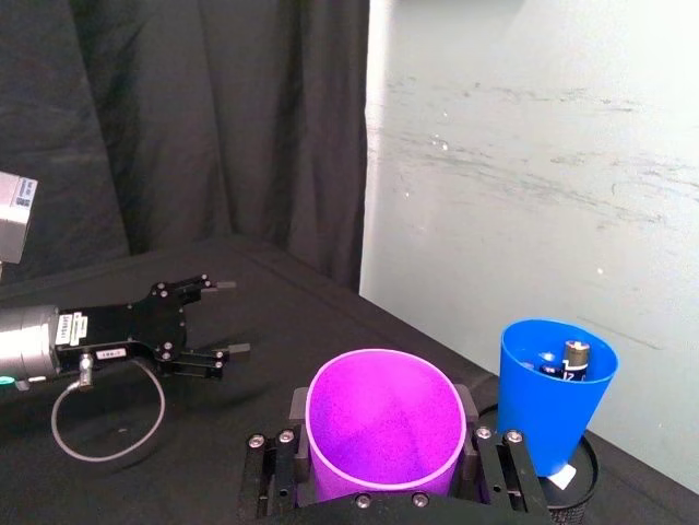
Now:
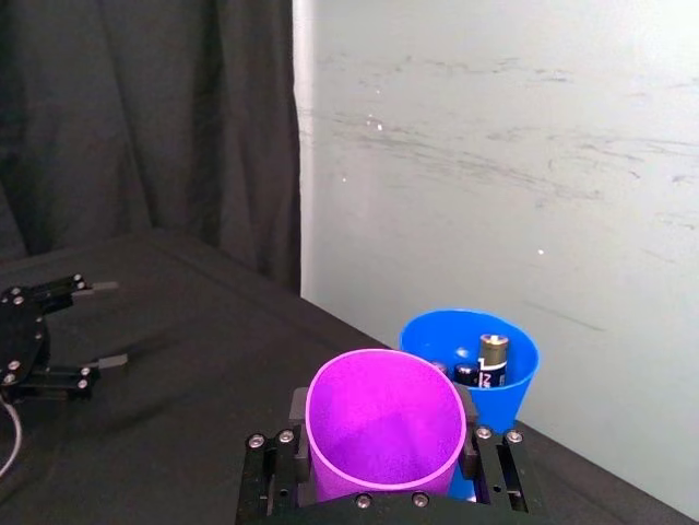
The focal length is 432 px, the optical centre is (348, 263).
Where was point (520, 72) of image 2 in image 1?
[587, 102]
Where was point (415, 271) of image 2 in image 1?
[473, 283]
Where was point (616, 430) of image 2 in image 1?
[672, 447]
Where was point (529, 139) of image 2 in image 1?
[593, 164]
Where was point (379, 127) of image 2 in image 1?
[444, 147]
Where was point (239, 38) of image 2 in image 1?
[319, 64]
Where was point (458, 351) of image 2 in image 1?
[544, 354]
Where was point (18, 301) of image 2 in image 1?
[163, 294]
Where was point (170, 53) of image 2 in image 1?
[259, 78]
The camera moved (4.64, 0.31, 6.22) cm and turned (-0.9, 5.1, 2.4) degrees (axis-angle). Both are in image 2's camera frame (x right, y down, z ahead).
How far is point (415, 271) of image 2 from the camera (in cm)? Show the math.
In image 1: (473, 283)
Lens distortion: small
Without the rotation = (473, 283) rotated by (0.9, -5.1, -2.4) degrees = (433, 272)
Disparity in x = 433 − 415 = 18 px
Pixels from centre = 433 − 348 = 85 px
Depth = (focal length × move right − pixels from centre × move ahead) ÷ disparity = (432 × 4.64 − 85 × 6.22) ÷ 18 = (2004.48 − 528.7) ÷ 18 = 1475.78 ÷ 18 = 82.0 cm
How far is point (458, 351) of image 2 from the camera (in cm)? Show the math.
In image 1: (544, 354)
Lens distortion: small
Without the rotation = (544, 354) rotated by (0.9, -5.1, -2.4) degrees = (502, 337)
Disparity in x = 502 − 458 = 44 px
Pixels from centre = 502 − 348 = 154 px
Depth = (focal length × move right − pixels from centre × move ahead) ÷ disparity = (432 × 4.64 − 154 × 6.22) ÷ 44 = (2004.48 − 957.88) ÷ 44 = 1046.6 ÷ 44 = 23.8 cm
